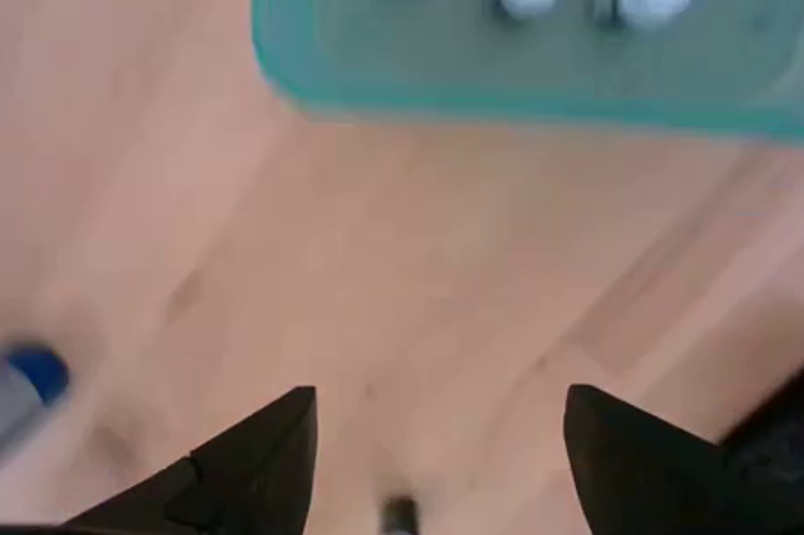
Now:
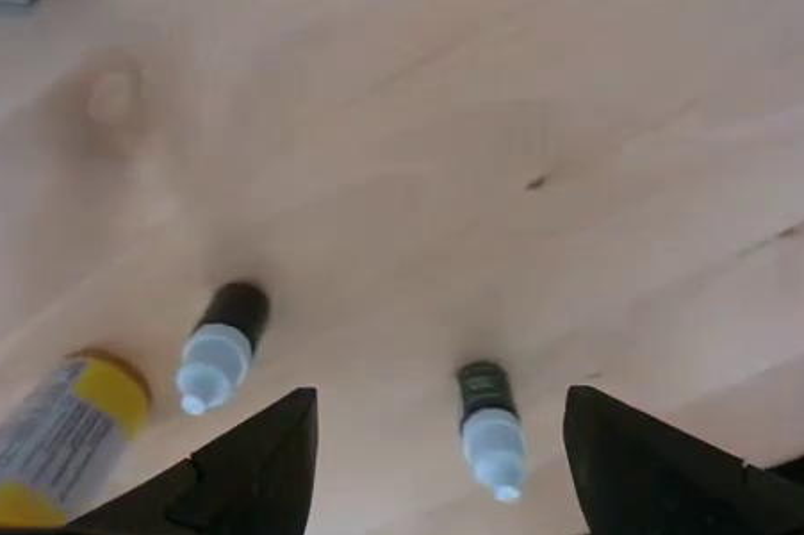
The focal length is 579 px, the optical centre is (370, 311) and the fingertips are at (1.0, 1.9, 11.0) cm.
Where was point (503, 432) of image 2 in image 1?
out of view
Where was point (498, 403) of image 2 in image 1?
[402, 527]
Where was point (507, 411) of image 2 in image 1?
[405, 532]
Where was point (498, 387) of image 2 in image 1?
[403, 513]
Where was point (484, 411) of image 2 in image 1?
[393, 531]
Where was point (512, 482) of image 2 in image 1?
out of view
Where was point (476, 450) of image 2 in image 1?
out of view
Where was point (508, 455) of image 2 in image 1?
out of view
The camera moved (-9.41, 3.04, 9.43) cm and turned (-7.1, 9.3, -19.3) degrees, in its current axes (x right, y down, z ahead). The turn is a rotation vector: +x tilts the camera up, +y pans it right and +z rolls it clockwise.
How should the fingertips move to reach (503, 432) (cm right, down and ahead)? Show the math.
Match in image 1: out of view, so can't triangulate
Depth by eye ≈ 16.2 cm
Right of the camera = (x − centre x) × depth / focal length = (503 − 370) × 16.2 / 579 = 3.7 cm
Down from the camera = (y − centre y) × depth / focal length = (432 − 311) × 16.2 / 579 = 3.4 cm
Offset = (right, down, depth) − fingertips = (3.7, 3.4, 16.2) − (1.0, 1.9, 11.0) = (2.7, 1.5, 5.2) cm
If I closed now, would that point be between the fingertips? no
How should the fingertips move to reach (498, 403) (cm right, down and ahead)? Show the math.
Match in image 1: (402, 527)
Lens distortion: small
Corrected for the turn = (402, 527) rotated by (7.1, -9.3, 19.3) degrees = (250, 435)
Shift in x = 250 − 498 = -248 px
Pixels from centre = 250 − 370 = -120 px
Depth = (focal length × move right − pixels from centre × move ahead) / shift = (579 × (-9.41) − (-120) × 9.43) / (-248) = (-5448.39 − (-1131.6)) / (-248) = -4316.79 / (-248) = 17.4 cm
Right of the camera = (x − centre x) × depth / focal length = (498 − 370) × 17.4 / 579 = 3.8 cm
Down from the camera = (y − centre y) × depth / focal length = (403 − 311) × 17.4 / 579 = 2.8 cm
Offset = (right, down, depth) − fingertips = (3.8, 2.8, 17.4) − (1.0, 1.9, 11.0) = (2.8, 0.9, 6.4) cm
If I closed now, would that point be between the fingertips? no
